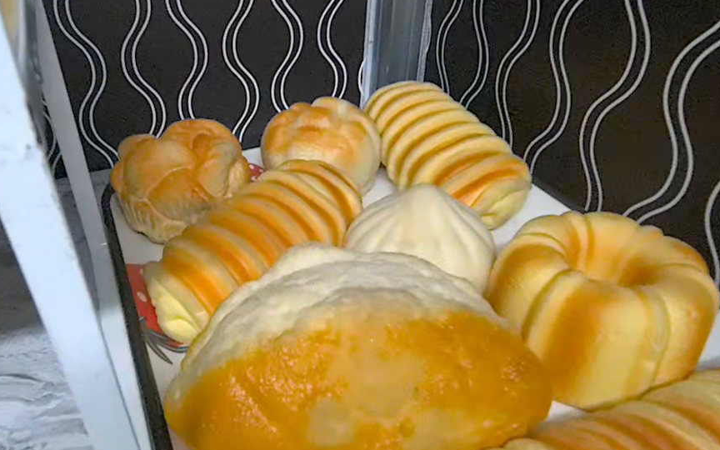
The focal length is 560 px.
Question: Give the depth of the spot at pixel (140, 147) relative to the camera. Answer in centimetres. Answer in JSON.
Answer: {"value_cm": 32.5}

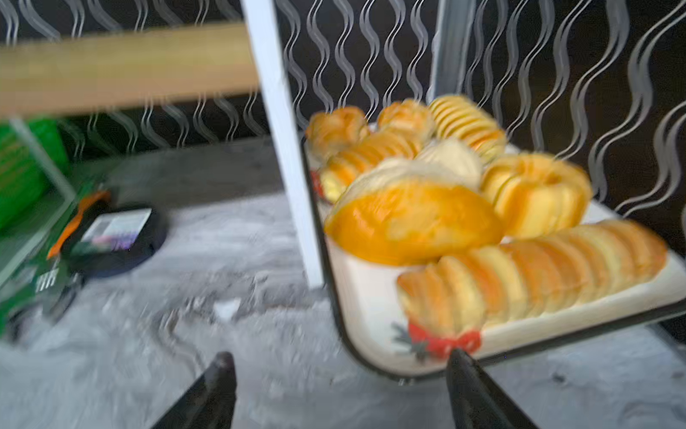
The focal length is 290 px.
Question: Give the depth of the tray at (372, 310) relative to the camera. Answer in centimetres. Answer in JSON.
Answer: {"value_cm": 21.1}

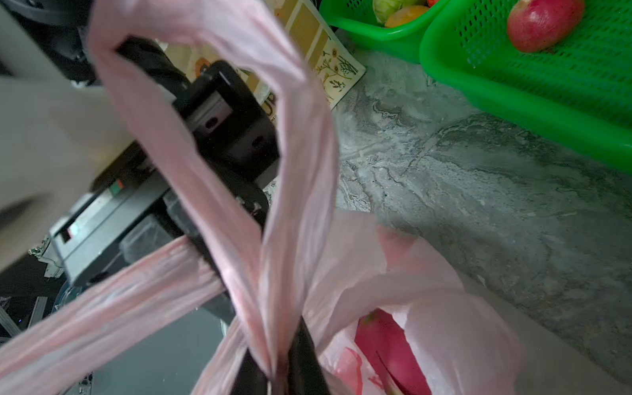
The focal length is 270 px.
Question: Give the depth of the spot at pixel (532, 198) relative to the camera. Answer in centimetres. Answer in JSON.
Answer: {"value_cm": 30.2}

